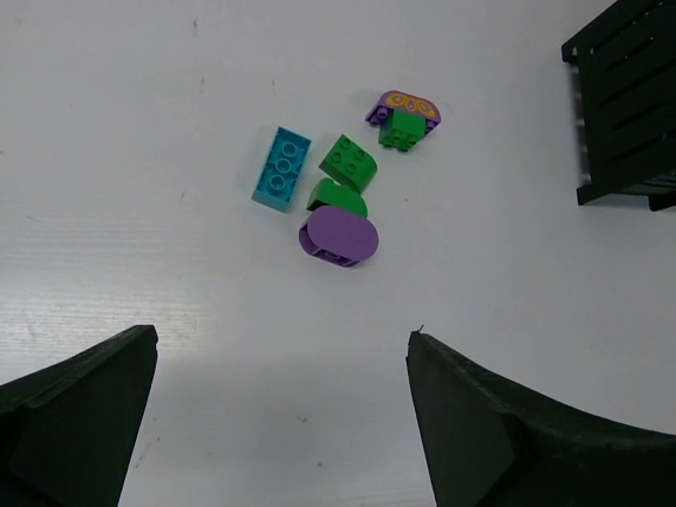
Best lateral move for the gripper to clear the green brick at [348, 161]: left.
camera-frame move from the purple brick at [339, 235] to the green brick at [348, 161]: 1.0 centimetres to the right, 6.9 centimetres up and 2.5 centimetres forward
